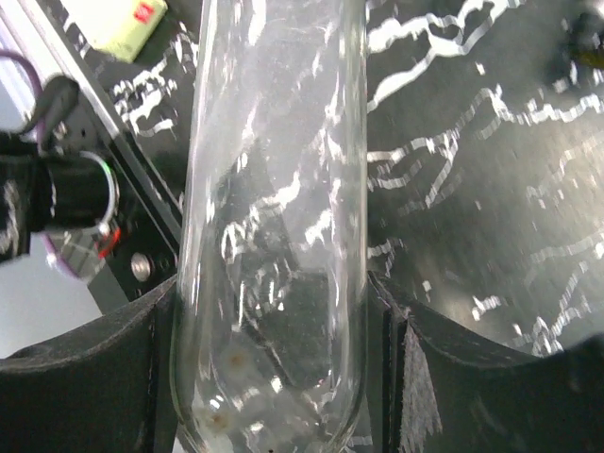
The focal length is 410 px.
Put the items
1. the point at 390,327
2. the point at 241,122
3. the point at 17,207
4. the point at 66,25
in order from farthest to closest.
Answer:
the point at 66,25 > the point at 17,207 > the point at 241,122 > the point at 390,327

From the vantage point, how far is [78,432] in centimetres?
6.0

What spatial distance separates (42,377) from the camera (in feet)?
0.166

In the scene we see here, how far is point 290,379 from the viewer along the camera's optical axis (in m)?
0.104

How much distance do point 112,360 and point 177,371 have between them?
0.126ft

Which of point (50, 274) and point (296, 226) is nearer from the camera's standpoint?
point (296, 226)

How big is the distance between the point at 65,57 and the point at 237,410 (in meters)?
0.384

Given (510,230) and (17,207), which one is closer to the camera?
(510,230)

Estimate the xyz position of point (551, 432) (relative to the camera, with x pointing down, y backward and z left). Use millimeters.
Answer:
(21, -41, -26)

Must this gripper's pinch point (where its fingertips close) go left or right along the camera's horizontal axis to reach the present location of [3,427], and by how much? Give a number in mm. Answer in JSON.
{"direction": "left", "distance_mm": 28}

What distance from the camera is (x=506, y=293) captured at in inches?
8.40

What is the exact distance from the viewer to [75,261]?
38.0 cm

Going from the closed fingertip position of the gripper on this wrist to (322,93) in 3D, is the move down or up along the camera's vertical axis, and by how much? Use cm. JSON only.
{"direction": "up", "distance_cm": 5.8}

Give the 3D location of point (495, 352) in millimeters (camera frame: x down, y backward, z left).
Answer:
(23, -73, -35)

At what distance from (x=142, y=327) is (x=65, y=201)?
237 millimetres

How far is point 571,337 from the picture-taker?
0.201 metres

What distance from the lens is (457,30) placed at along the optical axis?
0.215 metres

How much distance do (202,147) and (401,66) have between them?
154mm

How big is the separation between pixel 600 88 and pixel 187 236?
0.649 ft

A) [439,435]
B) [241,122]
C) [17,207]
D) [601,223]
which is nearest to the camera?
[439,435]

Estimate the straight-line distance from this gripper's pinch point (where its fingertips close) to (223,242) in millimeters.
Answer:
42

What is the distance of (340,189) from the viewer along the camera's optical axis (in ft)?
0.386

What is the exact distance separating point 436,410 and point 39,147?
0.304 metres

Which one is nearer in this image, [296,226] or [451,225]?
[296,226]

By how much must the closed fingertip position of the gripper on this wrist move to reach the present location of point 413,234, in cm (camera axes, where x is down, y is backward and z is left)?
(-1.5, -8.4, -7.1)

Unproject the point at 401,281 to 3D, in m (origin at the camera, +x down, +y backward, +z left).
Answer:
(0.032, -0.239, -0.058)

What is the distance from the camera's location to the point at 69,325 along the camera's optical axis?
15.42 inches
